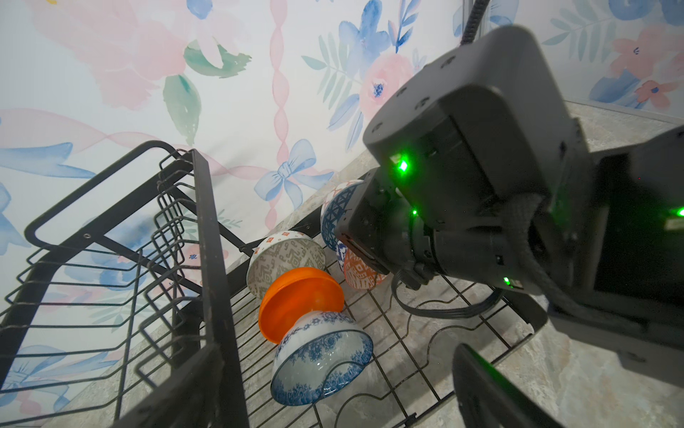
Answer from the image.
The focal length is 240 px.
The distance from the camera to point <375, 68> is 478 millimeters.
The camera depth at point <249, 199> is 477 millimeters.
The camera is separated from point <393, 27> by 456 millimeters.
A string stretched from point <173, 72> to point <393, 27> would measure 387 millimeters.
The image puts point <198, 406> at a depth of 78 millimeters.
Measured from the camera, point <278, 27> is 363 millimeters away.
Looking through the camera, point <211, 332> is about 127 millimeters away.
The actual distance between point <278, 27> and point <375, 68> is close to 202 millimeters.
